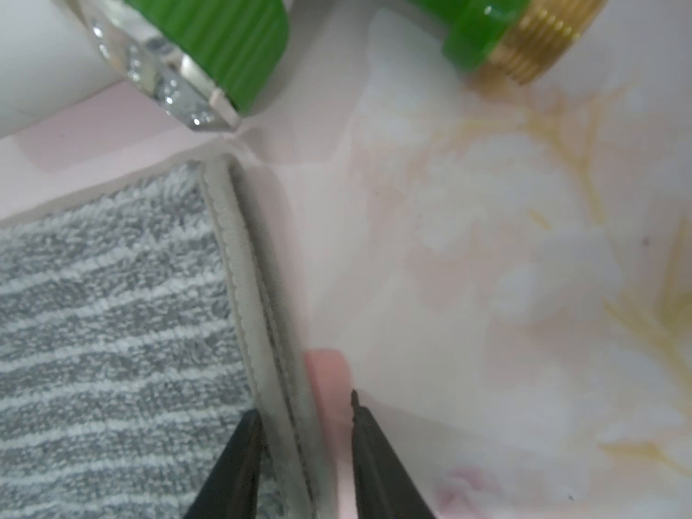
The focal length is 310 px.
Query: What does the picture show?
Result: Dark gripper tips are at the edge of a grey striped cloth on a pale patterned surface, with green objects at the top.
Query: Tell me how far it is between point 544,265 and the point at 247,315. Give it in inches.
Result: 3 inches.
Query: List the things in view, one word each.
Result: Cloth, gripper, surface, cylinder, cap
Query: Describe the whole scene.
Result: A grey striped cloth with a stitched border lies on a pale pink and white surface with yellow branch-like patterns. Green objects with silver and gold-coloured parts sit along the top, beside a white rounded object. Two dark gripper tips reach in from the bottom, near a pink strip at the cloth's edge.
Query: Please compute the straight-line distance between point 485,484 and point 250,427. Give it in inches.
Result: 3 inches.
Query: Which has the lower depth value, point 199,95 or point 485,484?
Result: Point 199,95.
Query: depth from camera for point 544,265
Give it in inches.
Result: 4 inches.
